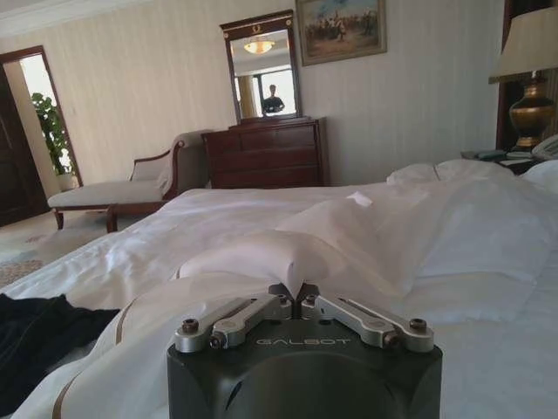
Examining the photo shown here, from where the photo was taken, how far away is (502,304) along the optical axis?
62.6 centimetres

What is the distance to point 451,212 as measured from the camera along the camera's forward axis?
63.1 cm

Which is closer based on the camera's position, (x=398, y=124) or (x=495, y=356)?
(x=495, y=356)

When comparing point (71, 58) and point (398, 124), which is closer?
point (398, 124)

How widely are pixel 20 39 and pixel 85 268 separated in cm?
445.2

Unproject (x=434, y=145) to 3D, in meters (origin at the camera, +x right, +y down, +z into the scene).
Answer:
(1.517, -0.634, 3.228)

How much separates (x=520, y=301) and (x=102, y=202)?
373.1cm

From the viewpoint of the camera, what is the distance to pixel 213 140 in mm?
3317

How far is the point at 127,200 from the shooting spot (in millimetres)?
3494

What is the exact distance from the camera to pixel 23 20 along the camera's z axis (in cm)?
394.8

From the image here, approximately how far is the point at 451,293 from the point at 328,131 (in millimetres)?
3033

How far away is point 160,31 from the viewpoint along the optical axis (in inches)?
141.00

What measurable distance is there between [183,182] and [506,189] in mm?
3015

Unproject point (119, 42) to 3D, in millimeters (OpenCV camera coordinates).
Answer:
(-1714, -1875, 3737)

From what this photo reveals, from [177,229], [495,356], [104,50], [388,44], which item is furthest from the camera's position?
[104,50]

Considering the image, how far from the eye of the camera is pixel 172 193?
332.2 centimetres

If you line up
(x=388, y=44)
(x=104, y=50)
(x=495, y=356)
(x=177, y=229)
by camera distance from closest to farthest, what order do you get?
(x=495, y=356) < (x=177, y=229) < (x=388, y=44) < (x=104, y=50)

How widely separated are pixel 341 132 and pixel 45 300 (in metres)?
3.098

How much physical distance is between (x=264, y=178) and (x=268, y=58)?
1.192 metres

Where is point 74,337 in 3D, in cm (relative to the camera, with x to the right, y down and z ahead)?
(-39.4, 24.6, 66.5)

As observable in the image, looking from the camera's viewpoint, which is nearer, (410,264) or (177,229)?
(410,264)

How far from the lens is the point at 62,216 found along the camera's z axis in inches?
151.91

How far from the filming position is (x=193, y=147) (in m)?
3.315
